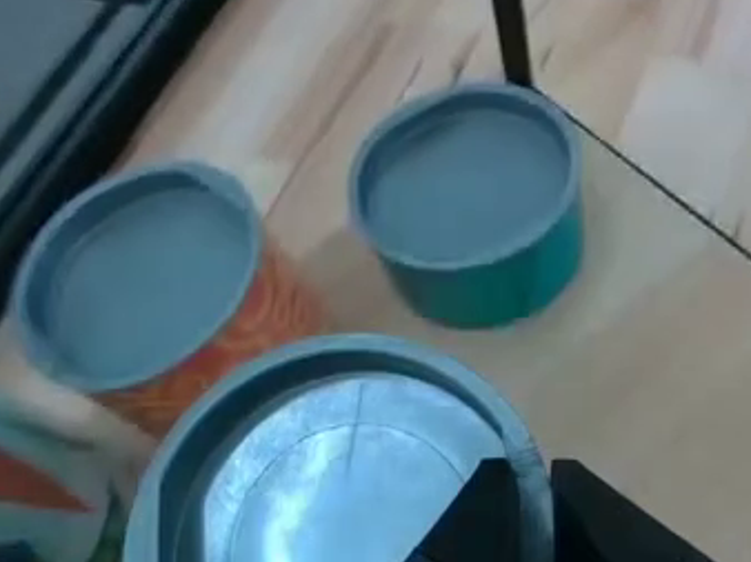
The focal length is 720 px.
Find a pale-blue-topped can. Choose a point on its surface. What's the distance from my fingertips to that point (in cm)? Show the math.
Where the fingertips would meet: at (531, 494), depth ≈ 11.0 cm
Pale-blue-topped can: at (465, 174), depth ≈ 20.9 cm
Forward = object depth - fingertip depth = 20.9 - 11.0 = 9.9 cm
Right of the fingertips ≈ -1.0 cm
Down from the fingertips ≈ -7.6 cm
Straight-line distance = sqrt(forward^2 + right^2 + down^2) = sqrt(9.9^2 + (-1.0)^2 + (-7.6)^2) = 12.5 cm
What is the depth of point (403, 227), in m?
0.205
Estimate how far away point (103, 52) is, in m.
0.375
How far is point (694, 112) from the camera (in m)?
0.287
